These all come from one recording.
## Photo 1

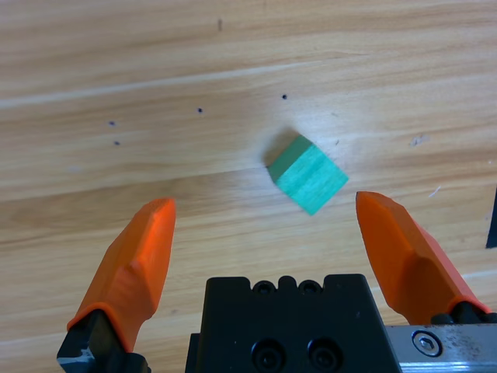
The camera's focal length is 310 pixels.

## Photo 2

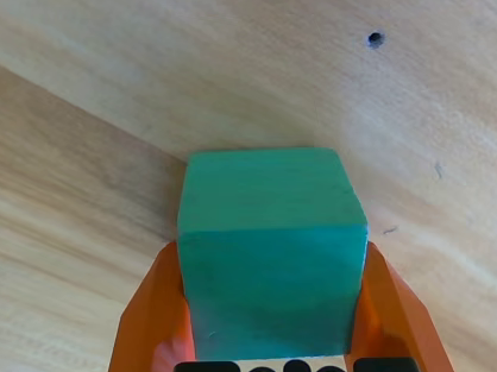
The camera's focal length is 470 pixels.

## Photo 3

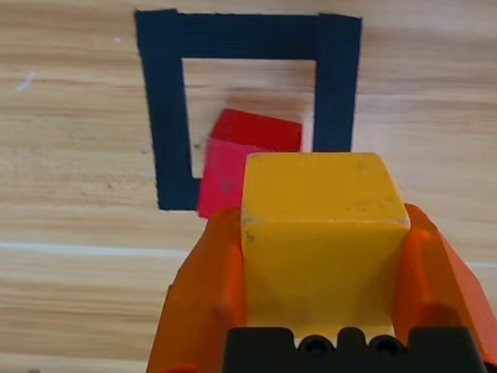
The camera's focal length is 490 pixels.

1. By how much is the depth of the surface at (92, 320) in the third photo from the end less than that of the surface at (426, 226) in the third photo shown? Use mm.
47 mm
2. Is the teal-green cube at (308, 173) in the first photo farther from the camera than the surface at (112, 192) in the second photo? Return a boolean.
True
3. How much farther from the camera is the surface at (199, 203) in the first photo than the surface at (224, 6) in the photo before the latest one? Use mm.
148 mm
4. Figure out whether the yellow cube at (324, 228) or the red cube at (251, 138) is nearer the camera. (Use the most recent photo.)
The yellow cube
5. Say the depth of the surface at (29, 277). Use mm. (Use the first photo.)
Approx. 276 mm
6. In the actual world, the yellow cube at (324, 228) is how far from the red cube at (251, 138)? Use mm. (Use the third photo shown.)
Approx. 102 mm
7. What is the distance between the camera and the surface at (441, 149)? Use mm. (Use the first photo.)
Approx. 262 mm
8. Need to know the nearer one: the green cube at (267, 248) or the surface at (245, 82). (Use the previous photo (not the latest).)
The green cube at (267, 248)
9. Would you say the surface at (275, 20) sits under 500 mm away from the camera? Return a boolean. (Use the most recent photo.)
True
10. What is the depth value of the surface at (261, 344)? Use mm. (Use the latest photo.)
Approx. 79 mm
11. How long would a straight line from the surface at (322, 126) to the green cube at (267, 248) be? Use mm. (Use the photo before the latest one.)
Approx. 45 mm
